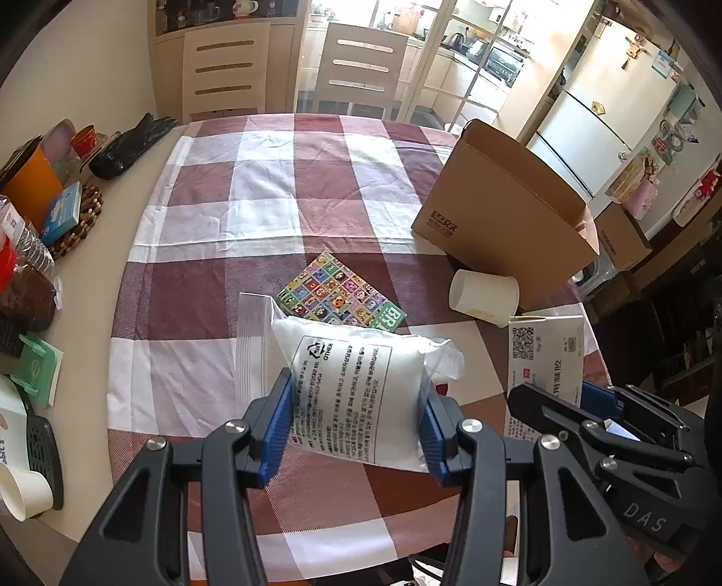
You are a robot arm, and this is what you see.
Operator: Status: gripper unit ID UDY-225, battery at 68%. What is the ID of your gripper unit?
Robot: UDY-225
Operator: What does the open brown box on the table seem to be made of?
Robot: It seems to be made of cardboard.
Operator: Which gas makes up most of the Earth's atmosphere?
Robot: Nitrogen
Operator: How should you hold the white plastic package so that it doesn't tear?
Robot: Gently, with a light, even grip
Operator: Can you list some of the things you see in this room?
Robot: Table, chairs, fridge, cardboard box, paper cups, plastic package
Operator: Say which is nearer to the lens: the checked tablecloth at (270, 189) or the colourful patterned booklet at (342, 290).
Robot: colourful patterned booklet
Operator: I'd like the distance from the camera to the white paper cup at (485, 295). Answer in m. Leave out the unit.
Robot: 0.313
